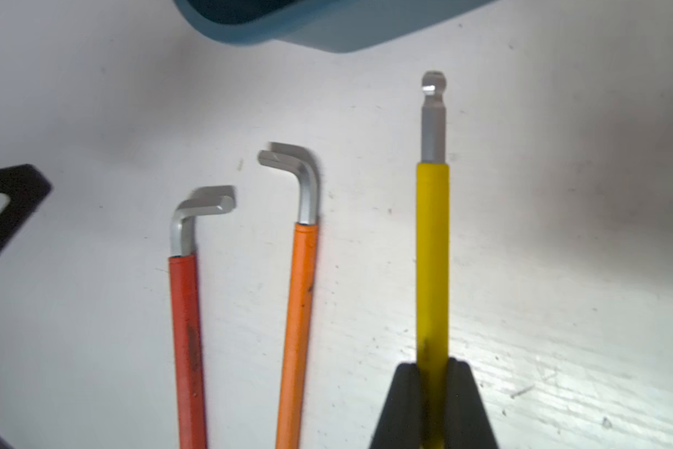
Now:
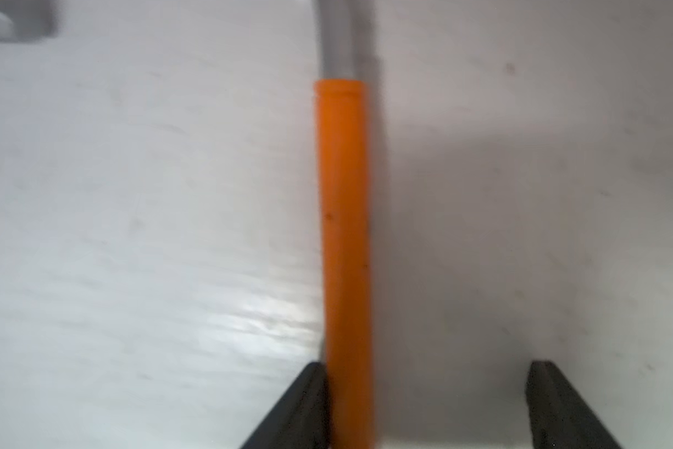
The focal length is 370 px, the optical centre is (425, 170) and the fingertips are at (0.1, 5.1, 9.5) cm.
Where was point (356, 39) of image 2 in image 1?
[315, 203]
